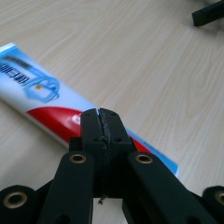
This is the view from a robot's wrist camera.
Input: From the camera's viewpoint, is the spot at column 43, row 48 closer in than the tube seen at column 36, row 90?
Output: nope
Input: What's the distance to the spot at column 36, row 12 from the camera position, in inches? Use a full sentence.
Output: From where the picture was taken, the spot at column 36, row 12 is about 9.3 inches away.
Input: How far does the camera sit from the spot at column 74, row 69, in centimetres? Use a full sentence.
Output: The z-distance from the camera to the spot at column 74, row 69 is 20.8 centimetres.
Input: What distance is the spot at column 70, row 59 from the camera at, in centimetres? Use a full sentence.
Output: In camera coordinates, the spot at column 70, row 59 has a depth of 21.3 centimetres.
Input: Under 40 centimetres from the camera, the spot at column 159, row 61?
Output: yep
